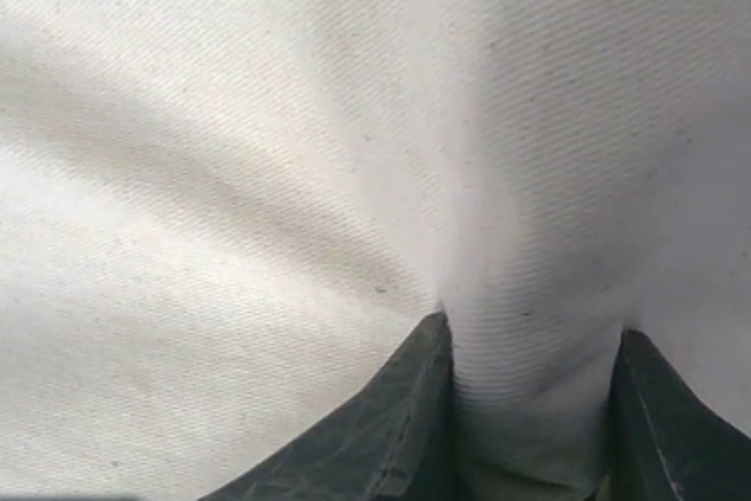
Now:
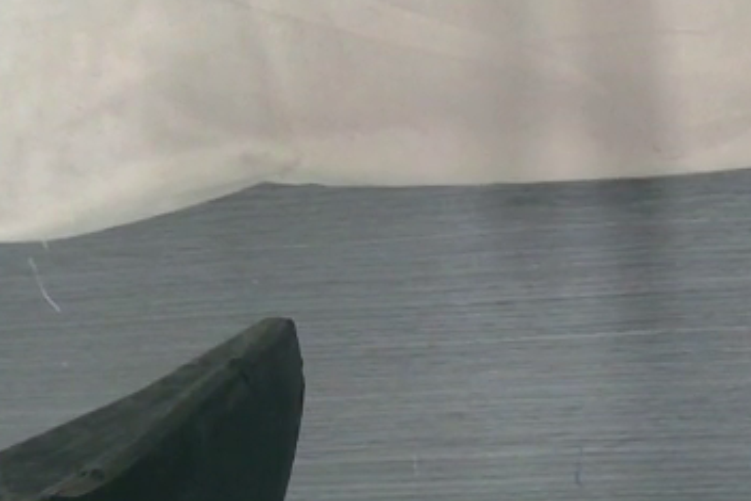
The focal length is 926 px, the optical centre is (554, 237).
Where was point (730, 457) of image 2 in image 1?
out of view
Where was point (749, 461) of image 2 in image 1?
out of view
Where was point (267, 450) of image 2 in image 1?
on the gripper
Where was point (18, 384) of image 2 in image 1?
out of view
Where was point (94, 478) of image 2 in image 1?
on the gripper
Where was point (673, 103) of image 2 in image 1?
out of view
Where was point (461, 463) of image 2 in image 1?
out of view
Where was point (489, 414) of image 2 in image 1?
out of view
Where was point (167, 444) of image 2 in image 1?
on the gripper
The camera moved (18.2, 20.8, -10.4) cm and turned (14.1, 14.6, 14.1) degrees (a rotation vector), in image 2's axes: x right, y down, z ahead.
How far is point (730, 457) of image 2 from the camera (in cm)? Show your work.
In image 1: out of view, so can't triangulate
Depth ~ 30.5 cm
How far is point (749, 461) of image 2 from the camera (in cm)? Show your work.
In image 1: out of view, so can't triangulate
Depth ~ 30.5 cm
